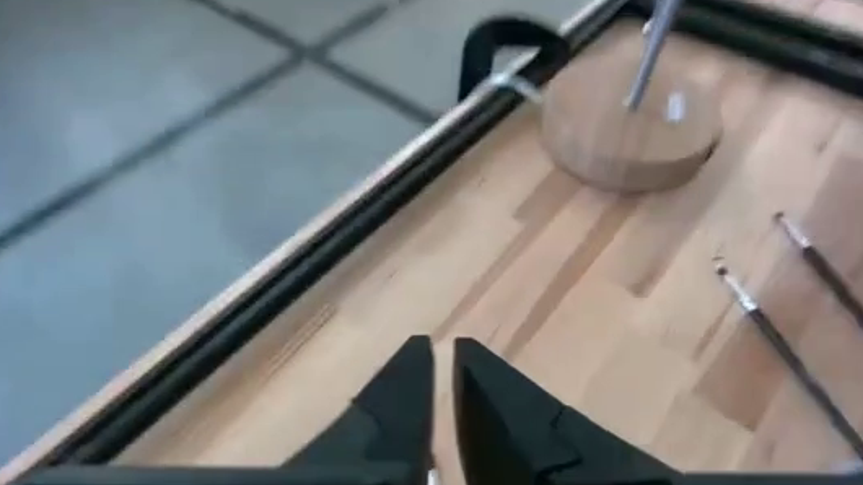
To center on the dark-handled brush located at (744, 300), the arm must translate right.
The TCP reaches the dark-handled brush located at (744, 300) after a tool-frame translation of 22.2 cm right, 8.4 cm down and 23.3 cm forward.
